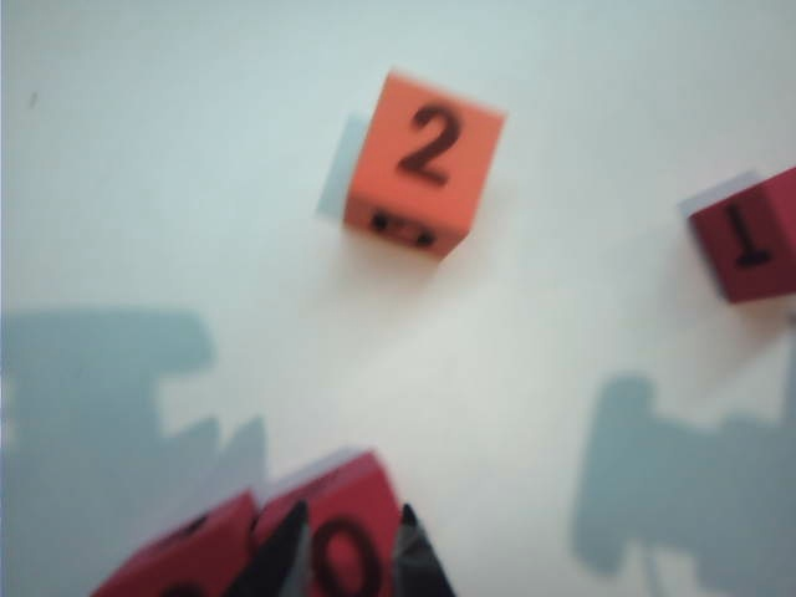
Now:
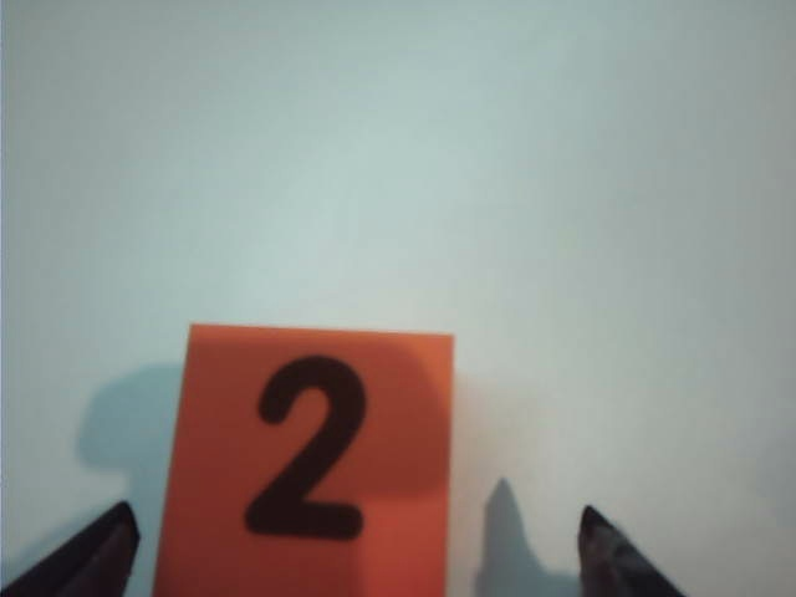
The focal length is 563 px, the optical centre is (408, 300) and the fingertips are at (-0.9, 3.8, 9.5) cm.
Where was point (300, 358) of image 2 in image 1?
[435, 102]
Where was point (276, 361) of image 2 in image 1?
[424, 101]
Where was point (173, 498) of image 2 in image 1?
[365, 150]
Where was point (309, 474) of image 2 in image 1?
[428, 156]
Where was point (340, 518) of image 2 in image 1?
[438, 178]
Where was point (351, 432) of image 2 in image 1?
[451, 143]
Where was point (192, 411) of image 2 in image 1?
[381, 112]
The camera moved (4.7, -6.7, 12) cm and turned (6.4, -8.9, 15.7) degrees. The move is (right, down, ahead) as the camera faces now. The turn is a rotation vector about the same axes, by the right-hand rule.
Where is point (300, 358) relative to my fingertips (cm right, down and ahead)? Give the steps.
In image 1: (435, 102)
Lens distortion: small
Corrected for the turn = (435, 102) rotated by (-6.4, 8.9, -15.7) degrees = (475, 156)
Shift in y = 156 - 358 = -202 px
Pixels from centre = 156 - 300 = -144 px
Depth = (focal length × move down - pixels from centre × move ahead) / shift = (563 × (-6.7) - (-144) × 12) / (-202) = (-3772.1 - (-1728)) / (-202) = -2044.1 / (-202) = 10.1 cm
Right of the camera = (x - centre x) × depth / focal length = (300 - 408) × 10.1 / 563 = -1.9 cm
Down from the camera = (y - centre y) × depth / focal length = (358 - 300) × 10.1 / 563 = 1.0 cm
Offset = (right, down, depth) - fingertips = (-1.9, 1.0, 10.1) - (-0.9, 3.8, 9.5) = (-1.0, -2.8, 0.6) cm
Would the fingertips close on that exact spot? no
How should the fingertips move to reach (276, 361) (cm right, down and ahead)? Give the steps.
In image 1: (424, 101)
Lens distortion: small
Corrected for the turn = (424, 101) rotated by (-6.4, 8.9, -15.7) degrees = (464, 158)
Shift in y = 158 - 361 = -203 px
Pixels from centre = 158 - 300 = -142 px
Depth = (focal length × move down - pixels from centre × move ahead) / shift = (563 × (-6.7) - (-142) × 12) / (-203) = (-3772.1 - (-1704)) / (-203) = -2068.1 / (-203) = 10.2 cm
Right of the camera = (x - centre x) × depth / focal length = (276 - 408) × 10.2 / 563 = -2.4 cm
Down from the camera = (y - centre y) × depth / focal length = (361 - 300) × 10.2 / 563 = 1.1 cm
Offset = (right, down, depth) - fingertips = (-2.4, 1.1, 10.2) - (-0.9, 3.8, 9.5) = (-1.5, -2.7, 0.7) cm
Would the fingertips close on that exact spot? no
